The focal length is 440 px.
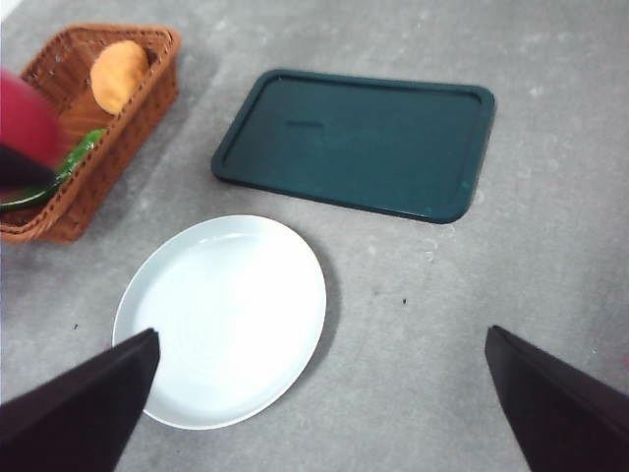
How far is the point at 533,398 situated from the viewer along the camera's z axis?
0.324 feet

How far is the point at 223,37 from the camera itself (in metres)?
0.60

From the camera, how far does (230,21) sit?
2.015ft

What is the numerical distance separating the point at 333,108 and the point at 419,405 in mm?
315

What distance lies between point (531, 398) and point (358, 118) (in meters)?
0.41

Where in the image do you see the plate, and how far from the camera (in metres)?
(223,316), 0.383 metres

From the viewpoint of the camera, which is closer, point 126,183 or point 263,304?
point 263,304

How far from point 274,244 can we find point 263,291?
4.5 cm

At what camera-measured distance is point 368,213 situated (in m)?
0.41

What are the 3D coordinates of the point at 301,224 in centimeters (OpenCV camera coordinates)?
(-2.0, -0.9, 42.0)

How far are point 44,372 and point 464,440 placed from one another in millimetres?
356

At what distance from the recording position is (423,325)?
34.8 cm

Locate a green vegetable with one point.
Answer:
[62, 172]

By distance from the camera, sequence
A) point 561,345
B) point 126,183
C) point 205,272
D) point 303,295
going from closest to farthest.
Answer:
point 561,345
point 303,295
point 205,272
point 126,183

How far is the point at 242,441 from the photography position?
1.087ft

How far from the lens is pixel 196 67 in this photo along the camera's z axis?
577mm

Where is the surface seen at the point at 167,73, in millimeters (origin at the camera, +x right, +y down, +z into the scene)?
(-176, -183, 505)

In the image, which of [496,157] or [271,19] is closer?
[496,157]

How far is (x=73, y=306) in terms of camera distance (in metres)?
0.42
